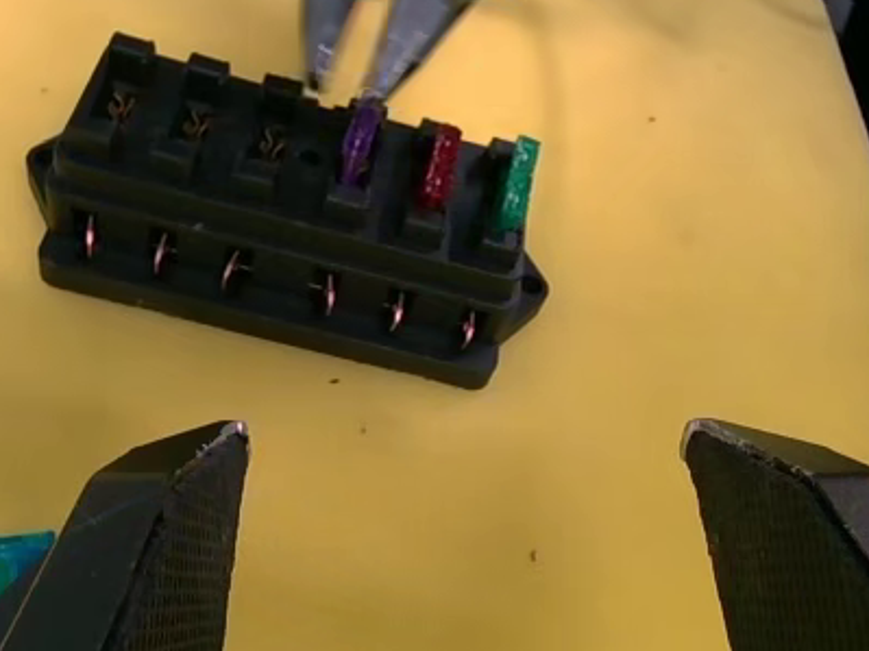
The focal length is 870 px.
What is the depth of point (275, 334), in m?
0.185
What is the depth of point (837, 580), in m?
0.070
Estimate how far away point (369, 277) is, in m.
0.175
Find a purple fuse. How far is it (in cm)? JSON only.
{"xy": [366, 118], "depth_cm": 17.3}
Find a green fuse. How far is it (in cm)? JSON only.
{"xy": [510, 212], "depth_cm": 17.6}
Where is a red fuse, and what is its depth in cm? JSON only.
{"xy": [434, 194], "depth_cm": 17.3}
